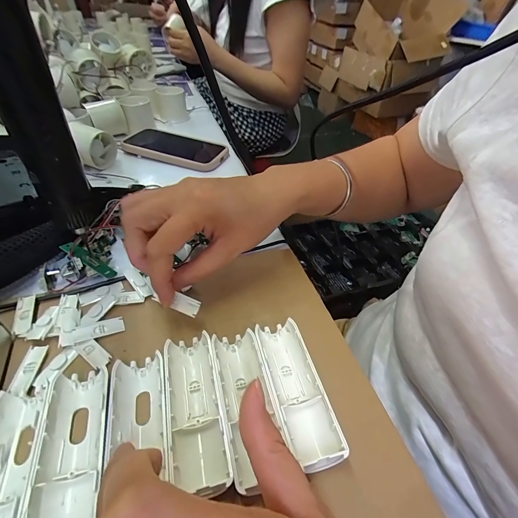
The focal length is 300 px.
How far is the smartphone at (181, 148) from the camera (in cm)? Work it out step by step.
Edges: (125, 138), (223, 161)
Real size across the view: about 15.7 cm
Size in pixels = sqrt((223 - 125)^2 + (161 - 138)^2) = 101 px
Distance from the camera = focal length * real size / size in pixels = 300 * 15.7 / 101 = 46.6 cm
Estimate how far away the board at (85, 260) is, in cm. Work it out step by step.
Edges: (65, 244), (115, 276)
Real size across the view: about 5.3 cm
Size in pixels = sqrt((115 - 65)^2 + (276 - 244)^2) = 59 px
Distance from the camera = focal length * real size / size in pixels = 300 * 5.3 / 59 = 26.9 cm
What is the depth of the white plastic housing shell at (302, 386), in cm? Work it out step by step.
Edges: (266, 326), (325, 469)
Real size across the view: about 10.4 cm
Size in pixels = sqrt((325 - 266)^2 + (469 - 326)^2) = 155 px
Distance from the camera = focal length * real size / size in pixels = 300 * 10.4 / 155 = 20.1 cm
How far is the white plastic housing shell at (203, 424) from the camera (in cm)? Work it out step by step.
Edges: (183, 341), (202, 496)
Real size across the view: about 9.9 cm
Size in pixels = sqrt((202 - 183)^2 + (496 - 341)^2) = 156 px
Distance from the camera = focal length * real size / size in pixels = 300 * 9.9 / 156 = 19.0 cm
